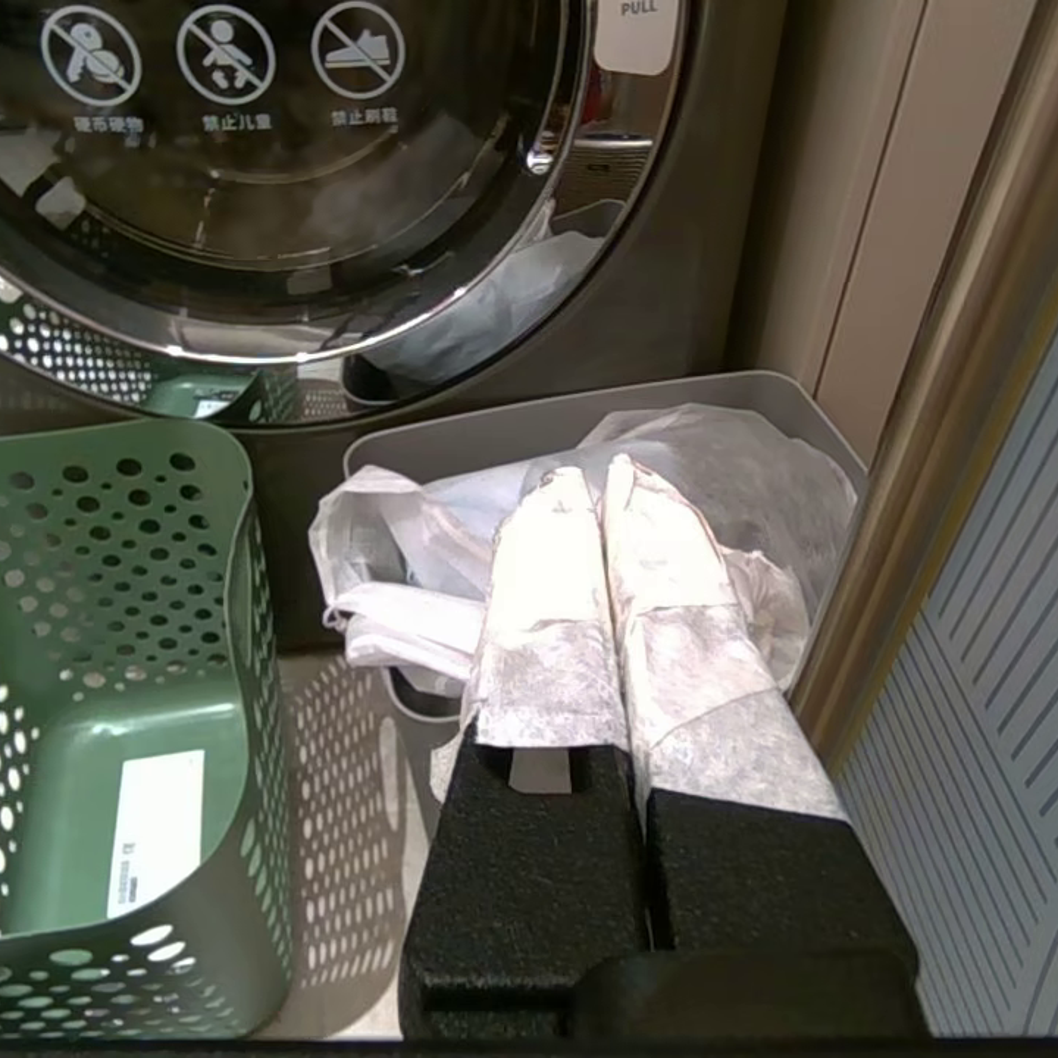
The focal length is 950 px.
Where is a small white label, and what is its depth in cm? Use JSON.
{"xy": [159, 783], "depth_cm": 82.3}
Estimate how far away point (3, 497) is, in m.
0.708
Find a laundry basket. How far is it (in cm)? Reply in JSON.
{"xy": [16, 776], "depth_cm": 78.5}
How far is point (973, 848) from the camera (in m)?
0.402
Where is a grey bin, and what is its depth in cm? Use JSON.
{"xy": [434, 450], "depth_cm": 71.8}
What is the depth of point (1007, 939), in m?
0.381
